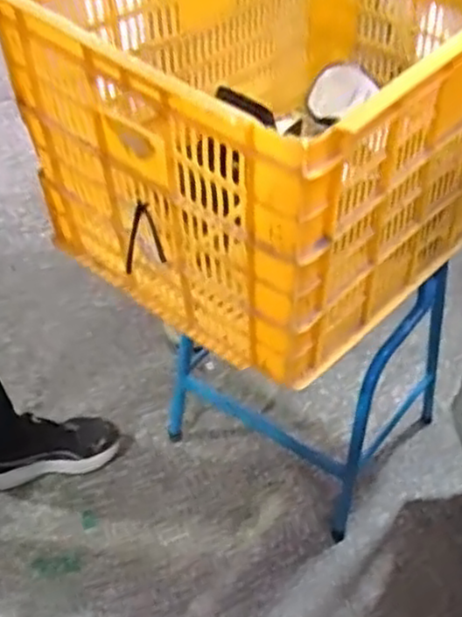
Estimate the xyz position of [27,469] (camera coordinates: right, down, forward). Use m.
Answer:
(-0.374, 0.303, 1.315)

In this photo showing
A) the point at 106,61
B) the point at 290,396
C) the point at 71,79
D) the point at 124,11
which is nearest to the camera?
the point at 106,61

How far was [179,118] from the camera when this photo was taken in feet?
2.145

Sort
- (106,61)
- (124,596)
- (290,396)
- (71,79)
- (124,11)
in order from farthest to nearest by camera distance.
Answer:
(290,396)
(124,596)
(124,11)
(71,79)
(106,61)

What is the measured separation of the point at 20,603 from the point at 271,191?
869mm

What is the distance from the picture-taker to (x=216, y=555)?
3.883 feet

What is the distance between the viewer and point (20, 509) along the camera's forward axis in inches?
50.56

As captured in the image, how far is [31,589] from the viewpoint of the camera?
1157 mm

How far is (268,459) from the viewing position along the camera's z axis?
1.333 meters

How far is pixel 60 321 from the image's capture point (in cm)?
163.8

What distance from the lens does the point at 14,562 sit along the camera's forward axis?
1198mm

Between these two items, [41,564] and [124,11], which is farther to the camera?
[41,564]

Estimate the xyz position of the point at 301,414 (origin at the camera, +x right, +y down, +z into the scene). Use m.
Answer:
(0.144, 0.218, 1.418)

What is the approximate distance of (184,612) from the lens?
3.623ft

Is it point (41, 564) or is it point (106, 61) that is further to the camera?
point (41, 564)

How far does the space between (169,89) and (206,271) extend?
18.6 cm

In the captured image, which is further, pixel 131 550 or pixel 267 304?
pixel 131 550

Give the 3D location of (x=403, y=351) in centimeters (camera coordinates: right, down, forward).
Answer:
(37.3, 9.5, 150.0)

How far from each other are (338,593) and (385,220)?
26.37 inches

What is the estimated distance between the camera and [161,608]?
111.5 cm

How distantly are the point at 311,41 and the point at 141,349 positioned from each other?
2.269 ft

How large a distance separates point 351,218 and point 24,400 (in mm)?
998

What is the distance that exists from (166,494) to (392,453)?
449 mm
